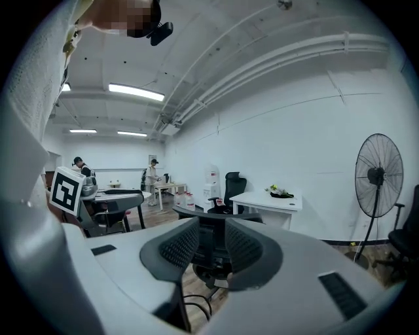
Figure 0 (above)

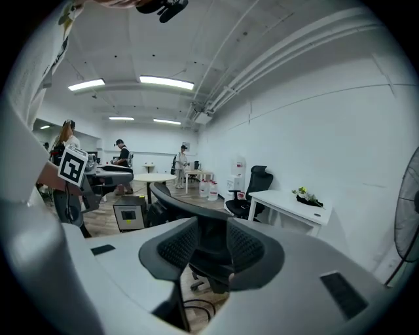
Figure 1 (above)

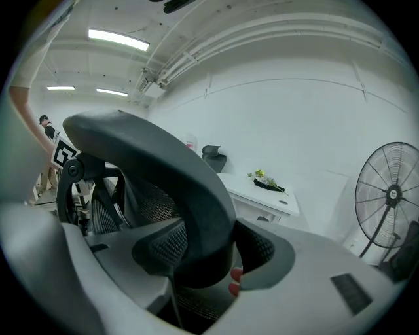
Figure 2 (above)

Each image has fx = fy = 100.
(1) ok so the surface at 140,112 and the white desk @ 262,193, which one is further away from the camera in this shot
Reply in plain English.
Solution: The surface at 140,112, it's more distant.
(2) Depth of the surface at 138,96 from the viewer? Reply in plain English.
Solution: It's roughly 12.5 feet from the lens.
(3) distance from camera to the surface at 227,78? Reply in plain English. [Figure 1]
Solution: It's 8.3 feet away.
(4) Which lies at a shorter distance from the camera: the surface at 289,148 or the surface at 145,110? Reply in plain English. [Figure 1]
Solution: The surface at 289,148 is the nearer one.
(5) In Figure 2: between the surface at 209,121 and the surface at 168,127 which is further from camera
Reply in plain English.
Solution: I think the surface at 168,127.
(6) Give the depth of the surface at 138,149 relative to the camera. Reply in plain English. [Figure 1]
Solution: Looks like 18.3 feet.
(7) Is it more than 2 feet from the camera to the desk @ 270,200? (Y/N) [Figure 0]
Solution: Y
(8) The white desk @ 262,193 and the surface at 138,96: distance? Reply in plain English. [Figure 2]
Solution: Looks like 20.7 feet.
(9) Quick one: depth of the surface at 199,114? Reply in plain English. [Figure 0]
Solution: Somewhere near 11.4 feet.
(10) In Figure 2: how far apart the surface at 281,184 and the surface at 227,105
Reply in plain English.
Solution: It's about 5.1 feet.
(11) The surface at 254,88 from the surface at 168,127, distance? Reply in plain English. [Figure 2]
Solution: Somewhere around 9.1 feet.
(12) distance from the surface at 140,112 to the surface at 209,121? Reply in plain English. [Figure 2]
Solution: roughly 17.8 feet
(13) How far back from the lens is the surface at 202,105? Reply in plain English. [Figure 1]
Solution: About 12.6 feet from the camera.
